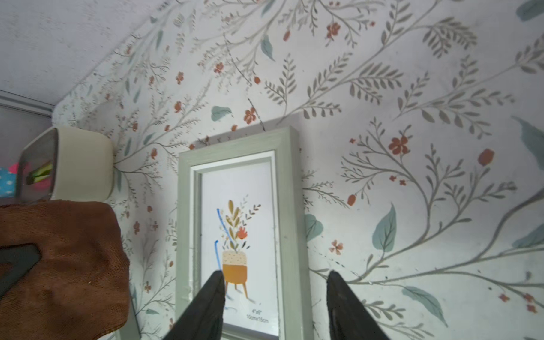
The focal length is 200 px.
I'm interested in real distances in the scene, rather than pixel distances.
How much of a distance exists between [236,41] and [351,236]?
0.236 metres

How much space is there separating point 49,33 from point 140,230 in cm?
42.2

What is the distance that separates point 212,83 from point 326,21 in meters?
0.146

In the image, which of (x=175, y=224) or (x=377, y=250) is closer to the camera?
(x=377, y=250)

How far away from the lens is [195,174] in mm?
237

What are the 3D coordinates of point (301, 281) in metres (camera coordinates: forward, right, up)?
(0.166, 0.025, -0.086)

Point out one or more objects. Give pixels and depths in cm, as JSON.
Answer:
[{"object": "brown cloth", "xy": [61, 274], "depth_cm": 18.3}, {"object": "cream box", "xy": [80, 165], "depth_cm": 30.8}]

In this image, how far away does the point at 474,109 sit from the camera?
0.130 m

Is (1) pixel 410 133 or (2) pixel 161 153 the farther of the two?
(2) pixel 161 153

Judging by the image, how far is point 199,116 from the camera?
262 millimetres

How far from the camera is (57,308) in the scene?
183 millimetres

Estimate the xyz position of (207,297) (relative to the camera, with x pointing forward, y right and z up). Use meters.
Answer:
(0.076, -0.024, -0.045)

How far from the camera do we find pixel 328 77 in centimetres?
18.2

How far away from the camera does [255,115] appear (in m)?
0.219

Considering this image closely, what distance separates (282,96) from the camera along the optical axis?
0.204 m

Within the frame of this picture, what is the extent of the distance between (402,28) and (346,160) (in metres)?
0.105

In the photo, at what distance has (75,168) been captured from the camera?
30.3 centimetres

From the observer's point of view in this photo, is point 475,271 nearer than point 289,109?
Yes
